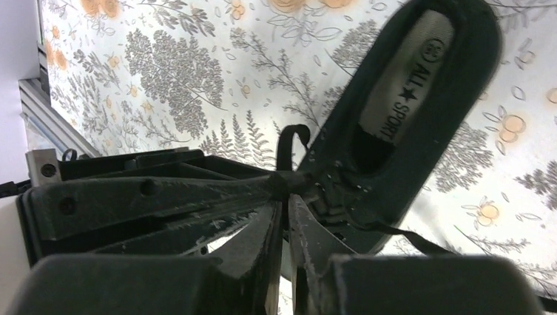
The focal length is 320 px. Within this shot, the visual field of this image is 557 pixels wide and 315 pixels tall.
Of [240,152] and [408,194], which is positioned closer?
[408,194]

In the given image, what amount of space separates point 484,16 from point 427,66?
0.041m

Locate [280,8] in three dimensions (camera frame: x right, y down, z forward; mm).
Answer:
(2, -114, 245)

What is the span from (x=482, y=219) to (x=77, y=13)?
19.43 inches

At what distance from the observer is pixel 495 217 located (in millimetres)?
205

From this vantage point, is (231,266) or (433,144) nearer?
(231,266)

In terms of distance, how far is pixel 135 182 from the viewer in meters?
0.149

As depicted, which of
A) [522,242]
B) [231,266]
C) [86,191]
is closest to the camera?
[231,266]

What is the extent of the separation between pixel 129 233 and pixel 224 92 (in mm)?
188

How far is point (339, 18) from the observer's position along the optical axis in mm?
222

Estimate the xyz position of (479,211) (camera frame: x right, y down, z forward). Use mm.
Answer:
(135, 37, 209)

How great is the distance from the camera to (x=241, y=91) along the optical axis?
0.294 m

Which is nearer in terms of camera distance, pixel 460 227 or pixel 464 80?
pixel 464 80

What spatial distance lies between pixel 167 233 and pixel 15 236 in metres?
0.061

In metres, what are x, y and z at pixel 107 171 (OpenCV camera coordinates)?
(-0.095, 0.008, 0.179)

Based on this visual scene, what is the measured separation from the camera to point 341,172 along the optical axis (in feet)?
0.617

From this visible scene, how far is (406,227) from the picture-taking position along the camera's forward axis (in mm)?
244

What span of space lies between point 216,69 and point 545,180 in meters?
0.265

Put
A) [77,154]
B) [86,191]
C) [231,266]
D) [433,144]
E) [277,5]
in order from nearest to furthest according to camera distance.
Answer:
[231,266], [86,191], [433,144], [277,5], [77,154]

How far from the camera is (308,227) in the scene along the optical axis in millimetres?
102

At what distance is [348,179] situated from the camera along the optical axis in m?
0.186

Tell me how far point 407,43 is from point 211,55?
0.181 m

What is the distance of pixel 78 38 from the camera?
427mm
